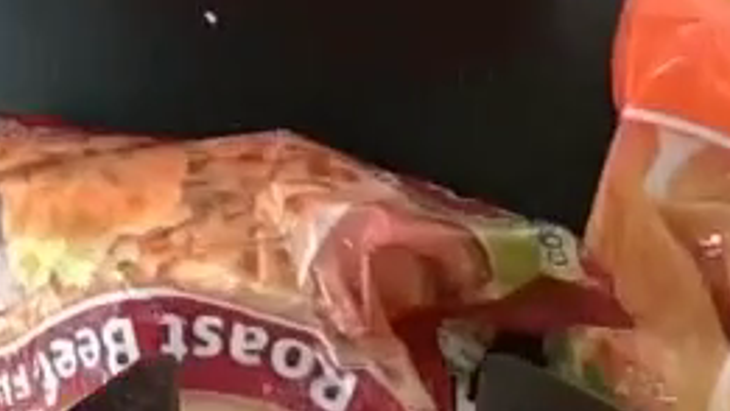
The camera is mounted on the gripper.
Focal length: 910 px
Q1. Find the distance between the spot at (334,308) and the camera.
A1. The depth is 133 millimetres.

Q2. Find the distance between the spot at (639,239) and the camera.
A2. The depth is 147 millimetres.

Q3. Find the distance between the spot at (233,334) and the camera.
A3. The depth is 141 millimetres.

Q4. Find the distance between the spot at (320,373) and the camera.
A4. The depth is 139 millimetres.

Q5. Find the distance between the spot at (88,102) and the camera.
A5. The depth is 198 millimetres.

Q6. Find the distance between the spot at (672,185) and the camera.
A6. The depth is 144 millimetres.

